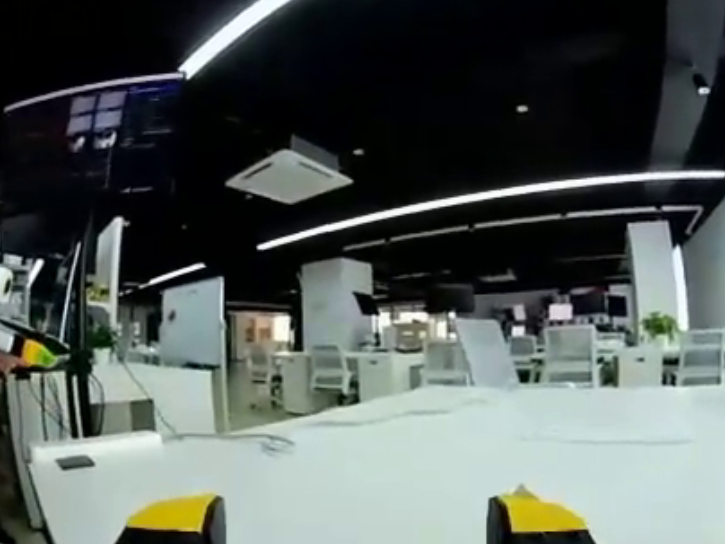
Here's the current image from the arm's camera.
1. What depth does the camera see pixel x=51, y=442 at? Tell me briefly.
The z-distance from the camera to pixel x=51, y=442 is 370 mm.
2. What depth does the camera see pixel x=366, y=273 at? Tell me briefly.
The z-distance from the camera to pixel x=366, y=273 is 5218 mm.
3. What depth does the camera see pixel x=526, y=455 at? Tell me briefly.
The z-distance from the camera to pixel x=526, y=455 is 437 mm.
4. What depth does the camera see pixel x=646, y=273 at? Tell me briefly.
The z-distance from the camera to pixel x=646, y=273 is 4246 mm.
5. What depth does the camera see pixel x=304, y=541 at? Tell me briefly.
The z-distance from the camera to pixel x=304, y=541 is 237 mm.
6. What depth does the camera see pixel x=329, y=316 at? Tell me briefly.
The z-distance from the camera to pixel x=329, y=316 is 4947 mm.
